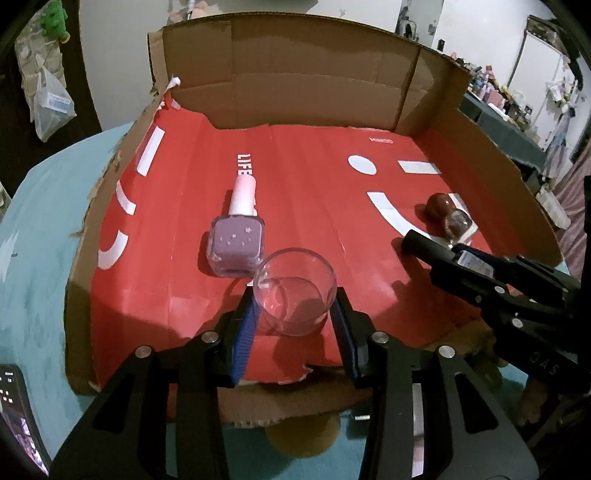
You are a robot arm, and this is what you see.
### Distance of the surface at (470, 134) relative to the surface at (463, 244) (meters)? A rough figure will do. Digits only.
0.18

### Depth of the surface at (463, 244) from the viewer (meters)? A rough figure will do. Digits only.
0.14

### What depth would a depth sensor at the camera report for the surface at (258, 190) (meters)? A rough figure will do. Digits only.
0.18

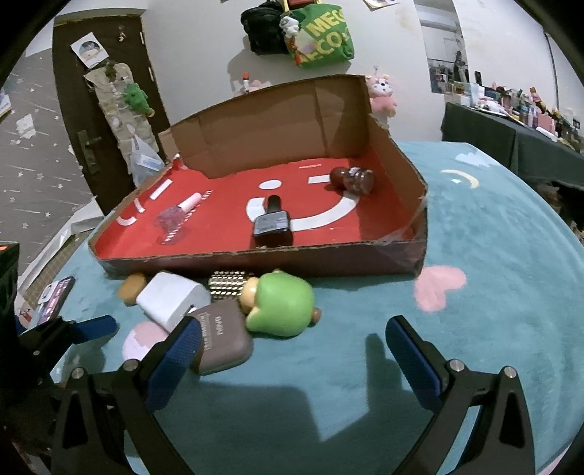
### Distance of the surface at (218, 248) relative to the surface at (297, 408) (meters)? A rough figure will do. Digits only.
0.17

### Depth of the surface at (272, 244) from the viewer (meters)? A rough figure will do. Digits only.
0.19

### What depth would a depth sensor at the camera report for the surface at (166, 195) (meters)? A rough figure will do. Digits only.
0.33

